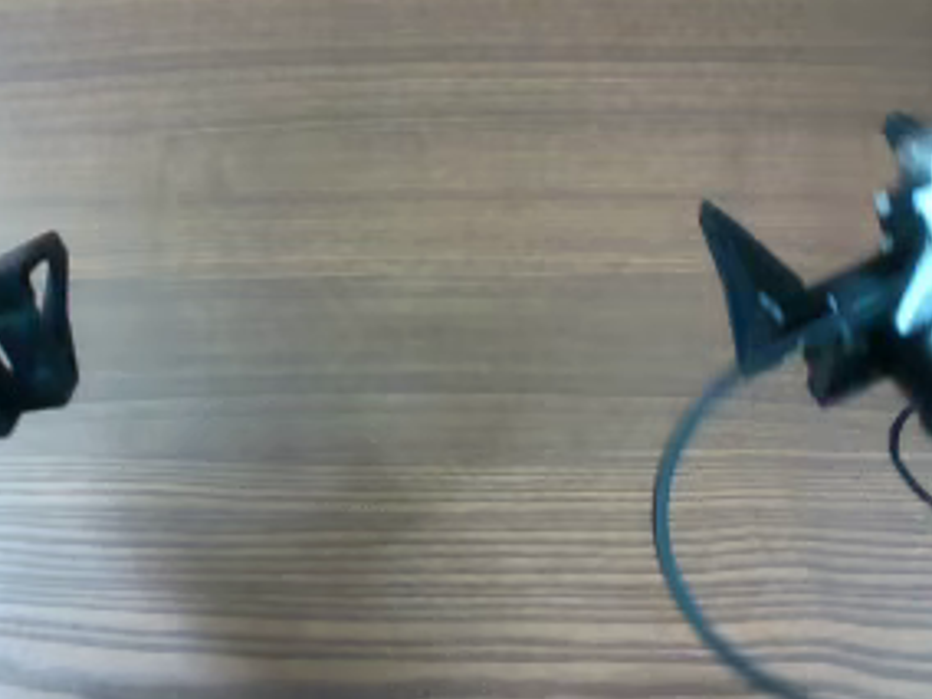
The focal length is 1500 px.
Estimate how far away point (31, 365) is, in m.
0.639
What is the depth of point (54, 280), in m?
0.682
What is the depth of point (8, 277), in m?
0.619
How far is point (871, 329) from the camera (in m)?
0.612
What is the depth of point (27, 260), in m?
0.650
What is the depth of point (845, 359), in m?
0.624
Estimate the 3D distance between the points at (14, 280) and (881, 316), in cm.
35.5
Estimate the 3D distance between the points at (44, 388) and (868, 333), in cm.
34.7
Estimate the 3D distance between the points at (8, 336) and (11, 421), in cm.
3.9
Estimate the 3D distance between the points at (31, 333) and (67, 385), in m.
0.033
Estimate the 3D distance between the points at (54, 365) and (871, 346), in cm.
34.5
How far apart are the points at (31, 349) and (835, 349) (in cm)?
33.6
